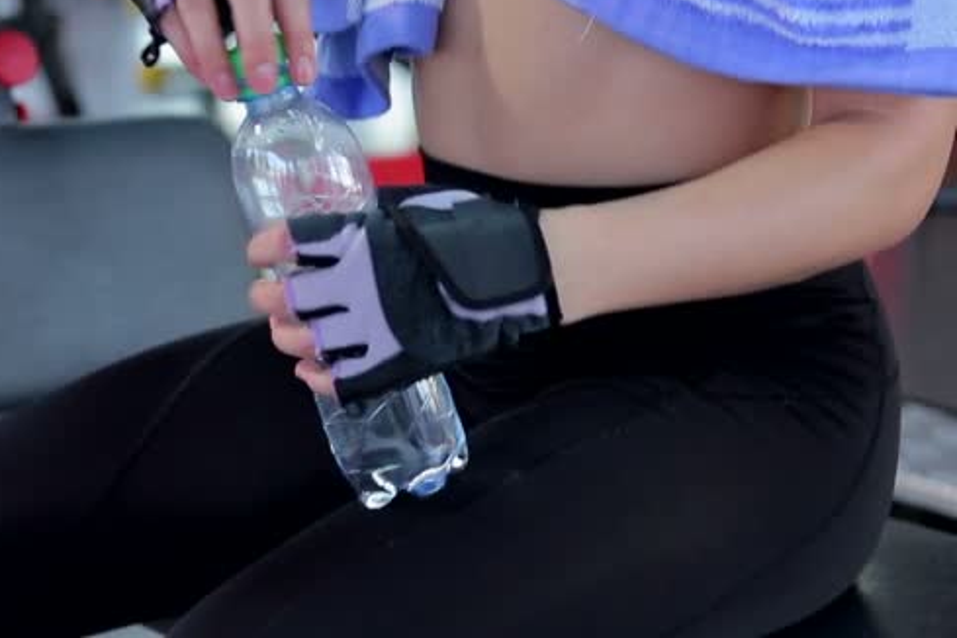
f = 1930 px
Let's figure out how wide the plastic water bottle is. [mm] My estimate is 61 millimeters.
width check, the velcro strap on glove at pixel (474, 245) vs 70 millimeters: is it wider No.
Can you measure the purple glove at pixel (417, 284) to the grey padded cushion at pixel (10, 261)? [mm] Around 681 millimeters.
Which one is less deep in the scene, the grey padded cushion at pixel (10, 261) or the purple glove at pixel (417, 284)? The purple glove is closest.
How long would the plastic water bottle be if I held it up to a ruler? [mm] close to 240 millimeters
